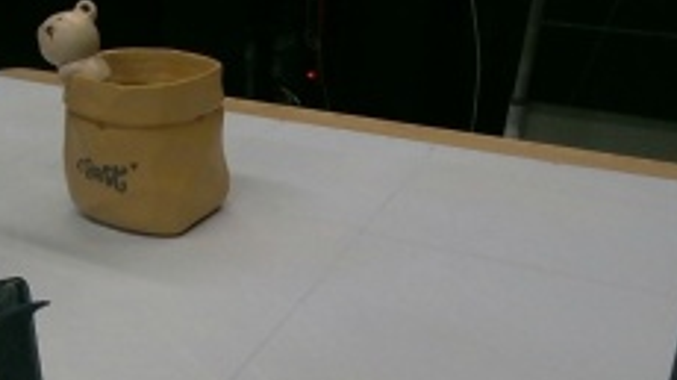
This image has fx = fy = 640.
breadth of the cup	3in
